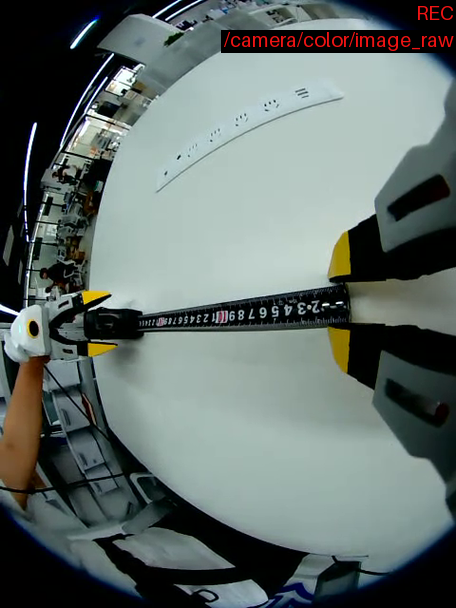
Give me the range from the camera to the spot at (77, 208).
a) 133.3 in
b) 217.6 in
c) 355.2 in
a
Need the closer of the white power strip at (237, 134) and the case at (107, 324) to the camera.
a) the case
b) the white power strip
b
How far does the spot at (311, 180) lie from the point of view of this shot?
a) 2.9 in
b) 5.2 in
b
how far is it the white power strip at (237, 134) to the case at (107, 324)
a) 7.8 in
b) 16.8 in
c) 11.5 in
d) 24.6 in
c
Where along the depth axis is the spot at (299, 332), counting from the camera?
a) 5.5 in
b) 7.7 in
a
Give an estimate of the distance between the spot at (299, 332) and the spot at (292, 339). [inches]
0.3 in
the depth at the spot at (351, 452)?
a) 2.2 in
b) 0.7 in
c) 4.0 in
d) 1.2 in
c
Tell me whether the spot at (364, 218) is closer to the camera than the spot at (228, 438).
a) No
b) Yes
b
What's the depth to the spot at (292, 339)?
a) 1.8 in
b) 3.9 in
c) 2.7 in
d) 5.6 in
d
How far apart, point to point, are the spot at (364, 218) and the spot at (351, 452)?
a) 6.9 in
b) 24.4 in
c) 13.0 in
a
